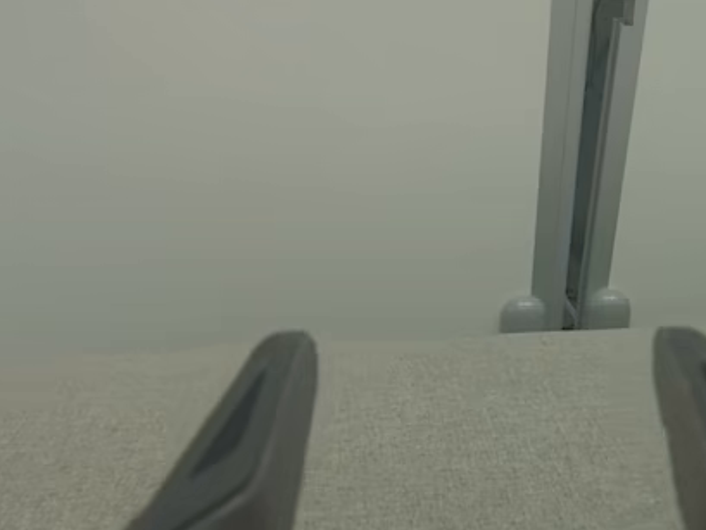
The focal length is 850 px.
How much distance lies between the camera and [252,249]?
2.326 feet

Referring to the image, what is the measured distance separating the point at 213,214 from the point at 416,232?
0.161 meters

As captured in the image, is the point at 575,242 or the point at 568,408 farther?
the point at 575,242

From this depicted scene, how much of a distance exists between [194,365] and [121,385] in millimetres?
36

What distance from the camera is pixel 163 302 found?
73.4cm

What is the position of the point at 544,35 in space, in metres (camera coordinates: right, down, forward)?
(0.143, -0.172, 0.624)

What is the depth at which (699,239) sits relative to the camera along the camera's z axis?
70.0 cm

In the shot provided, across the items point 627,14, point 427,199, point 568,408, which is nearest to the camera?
point 568,408

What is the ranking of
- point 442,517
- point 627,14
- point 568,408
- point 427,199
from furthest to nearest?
point 427,199, point 627,14, point 568,408, point 442,517

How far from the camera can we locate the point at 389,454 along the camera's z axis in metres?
0.335

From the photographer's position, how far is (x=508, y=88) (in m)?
0.642

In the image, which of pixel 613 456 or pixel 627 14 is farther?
pixel 627 14

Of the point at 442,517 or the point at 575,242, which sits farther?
the point at 575,242

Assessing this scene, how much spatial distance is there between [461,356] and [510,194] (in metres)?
0.293

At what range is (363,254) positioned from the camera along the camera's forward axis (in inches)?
27.91

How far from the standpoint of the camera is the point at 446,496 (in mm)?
306

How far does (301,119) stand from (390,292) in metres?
0.163

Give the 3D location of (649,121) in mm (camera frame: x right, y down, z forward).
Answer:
(238, -116, 659)

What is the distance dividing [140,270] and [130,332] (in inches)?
2.28

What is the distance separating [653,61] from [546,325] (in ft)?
0.797

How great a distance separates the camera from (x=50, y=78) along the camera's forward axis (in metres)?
0.654

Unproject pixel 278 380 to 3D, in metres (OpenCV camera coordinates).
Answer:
(-0.008, 0.013, 0.096)

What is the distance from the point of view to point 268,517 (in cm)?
8.4
